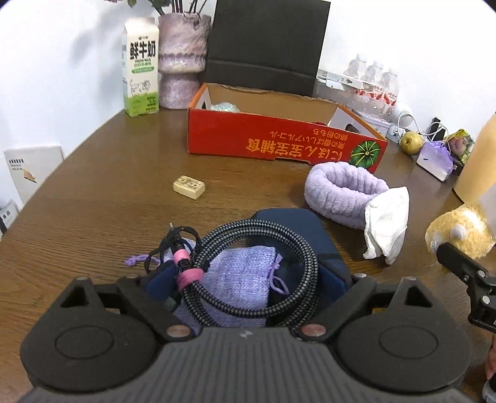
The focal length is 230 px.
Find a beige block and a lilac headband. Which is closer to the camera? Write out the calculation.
Beige block: pixel (189, 187), depth ≈ 25.3 cm
Lilac headband: pixel (341, 189), depth ≈ 22.0 cm
Compare the depths: 22.0 < 25.3
Answer: lilac headband
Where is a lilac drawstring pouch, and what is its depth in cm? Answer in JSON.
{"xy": [239, 279], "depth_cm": 14.6}
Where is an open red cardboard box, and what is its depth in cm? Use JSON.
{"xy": [279, 143], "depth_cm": 32.6}
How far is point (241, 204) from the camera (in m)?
0.26
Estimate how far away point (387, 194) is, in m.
0.20
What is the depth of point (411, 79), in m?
0.53
